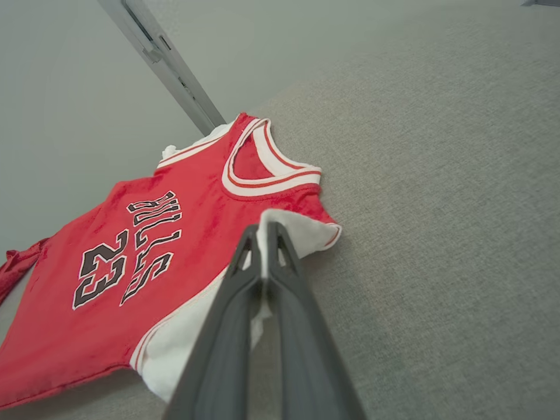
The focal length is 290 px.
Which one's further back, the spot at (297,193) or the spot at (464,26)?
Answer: the spot at (464,26)
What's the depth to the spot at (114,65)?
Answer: 0.590 m
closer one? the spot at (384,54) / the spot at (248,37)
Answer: the spot at (384,54)
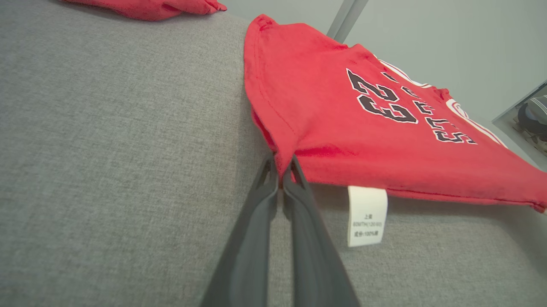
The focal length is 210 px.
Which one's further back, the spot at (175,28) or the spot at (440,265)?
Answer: the spot at (175,28)
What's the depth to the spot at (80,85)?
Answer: 0.132 m
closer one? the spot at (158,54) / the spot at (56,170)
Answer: the spot at (56,170)
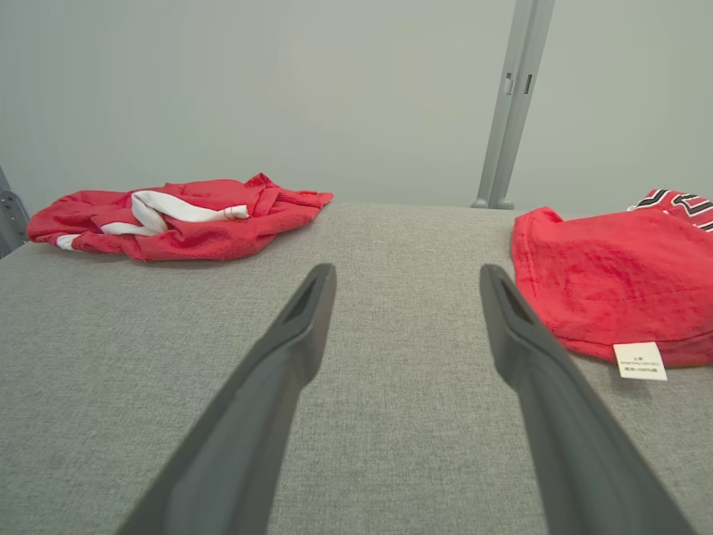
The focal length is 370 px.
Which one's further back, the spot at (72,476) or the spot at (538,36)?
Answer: the spot at (538,36)
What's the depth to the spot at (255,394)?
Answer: 0.072 m
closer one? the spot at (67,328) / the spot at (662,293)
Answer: the spot at (662,293)
